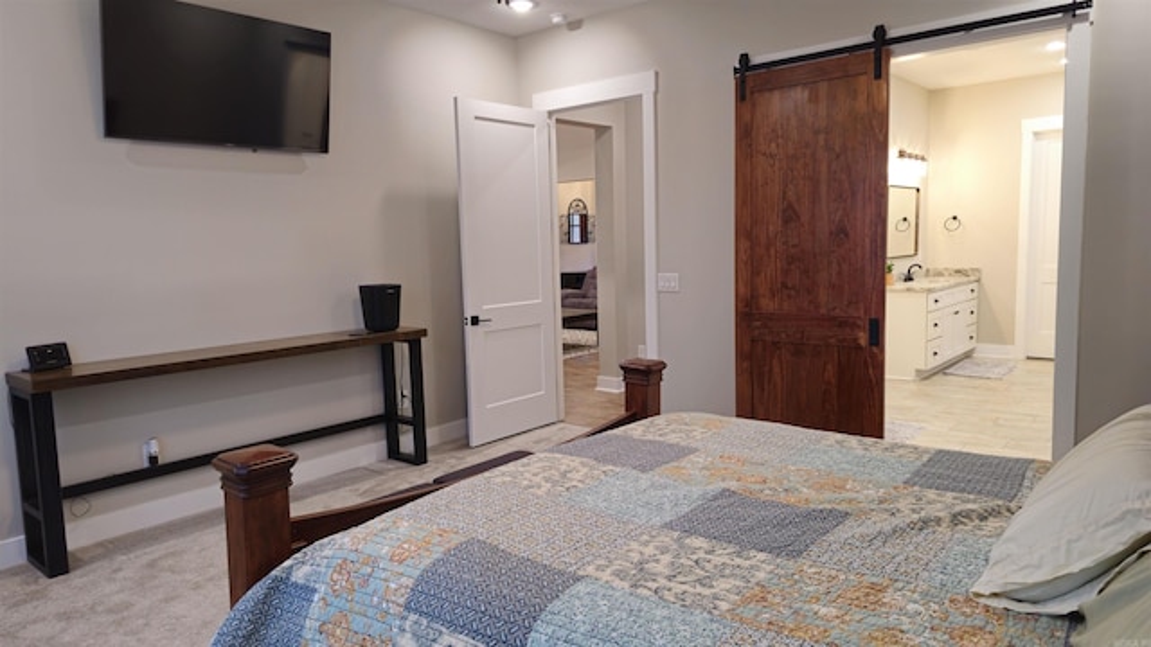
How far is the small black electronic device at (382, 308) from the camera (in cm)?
425.0
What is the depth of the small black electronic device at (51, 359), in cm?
312.1
